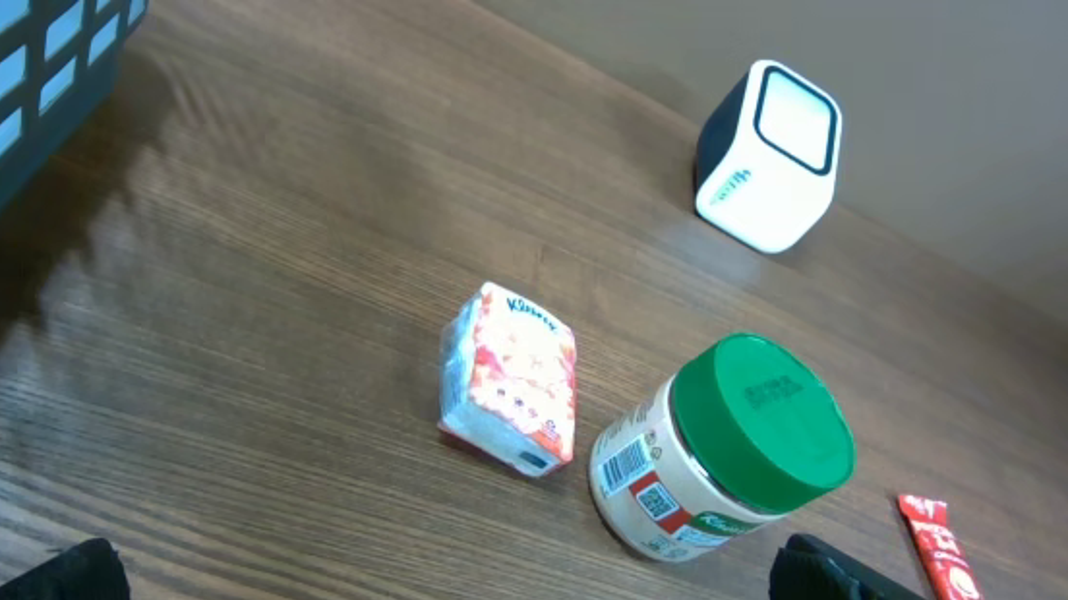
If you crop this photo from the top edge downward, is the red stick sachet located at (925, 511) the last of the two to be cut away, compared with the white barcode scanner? yes
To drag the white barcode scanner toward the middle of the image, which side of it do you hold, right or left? left
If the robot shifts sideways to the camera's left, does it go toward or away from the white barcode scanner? away from
